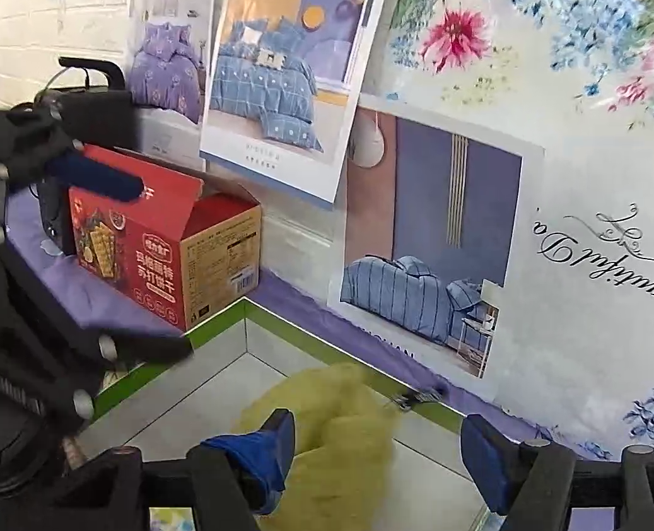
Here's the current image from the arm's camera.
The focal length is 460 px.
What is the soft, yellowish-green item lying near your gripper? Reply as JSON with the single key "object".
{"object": "cloth"}

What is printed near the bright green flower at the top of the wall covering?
The big bright flower at the top is pinkish-red, not green, and there are blue flowers printed near it.

I'd like to know which is nearer the camera: the spot at column 20, row 371 or the red carton at column 162, row 252.
The spot at column 20, row 371

For this image, determine the depth of the spot at column 19, row 65. A rough figure will do.
84 cm

How far back from the lens is the spot at column 352, row 54? A rough figure will do.
38 cm

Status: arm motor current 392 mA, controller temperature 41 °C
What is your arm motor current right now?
392 mA

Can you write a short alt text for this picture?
A robot's dark grippers reach toward a crumpled yellow-green cloth in a green-rimmed tray, with a cardboard box and bedding posters behind.

